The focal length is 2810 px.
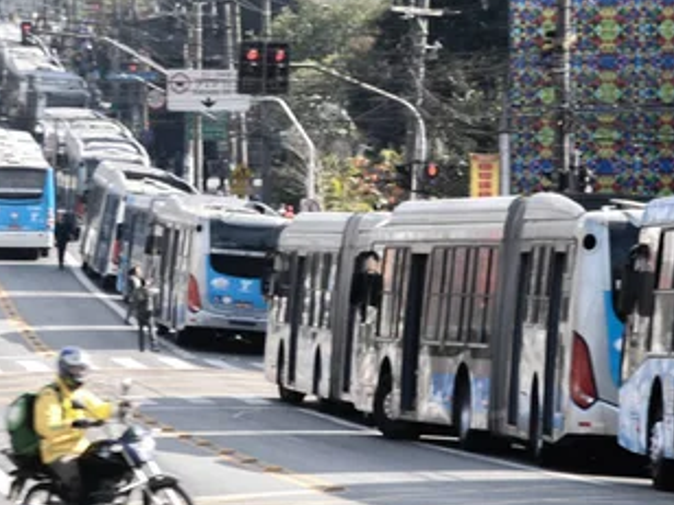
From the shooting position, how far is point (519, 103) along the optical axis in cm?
6894

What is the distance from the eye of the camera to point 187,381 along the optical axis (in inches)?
1947

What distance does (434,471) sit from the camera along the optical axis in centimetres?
2957

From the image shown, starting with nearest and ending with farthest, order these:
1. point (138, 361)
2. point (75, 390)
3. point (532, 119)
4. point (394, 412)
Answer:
point (75, 390) < point (394, 412) < point (138, 361) < point (532, 119)

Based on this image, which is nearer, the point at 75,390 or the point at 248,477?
the point at 75,390

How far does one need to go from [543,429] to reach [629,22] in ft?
134

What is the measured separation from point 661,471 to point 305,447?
766cm

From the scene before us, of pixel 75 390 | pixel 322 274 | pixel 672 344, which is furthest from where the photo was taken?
pixel 322 274

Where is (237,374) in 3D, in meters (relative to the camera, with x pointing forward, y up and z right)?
(52.46, -2.29, -1.86)

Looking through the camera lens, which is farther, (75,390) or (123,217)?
(123,217)

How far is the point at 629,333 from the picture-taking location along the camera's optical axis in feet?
94.4

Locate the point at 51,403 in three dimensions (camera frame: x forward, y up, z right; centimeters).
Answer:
(2019, -108, -205)

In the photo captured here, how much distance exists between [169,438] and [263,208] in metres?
25.7

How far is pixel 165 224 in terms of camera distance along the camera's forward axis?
63633mm

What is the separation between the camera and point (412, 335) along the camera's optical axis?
3550cm

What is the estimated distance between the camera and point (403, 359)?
3559 centimetres

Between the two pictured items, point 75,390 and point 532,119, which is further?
point 532,119

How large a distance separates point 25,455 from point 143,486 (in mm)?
920

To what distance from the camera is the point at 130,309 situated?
6069 cm

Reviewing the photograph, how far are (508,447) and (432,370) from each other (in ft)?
4.36

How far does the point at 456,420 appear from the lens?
3377 centimetres

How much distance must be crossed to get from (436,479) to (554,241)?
4.18 meters

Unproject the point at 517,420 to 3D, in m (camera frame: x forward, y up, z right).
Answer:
(31.58, -1.89, 2.03)
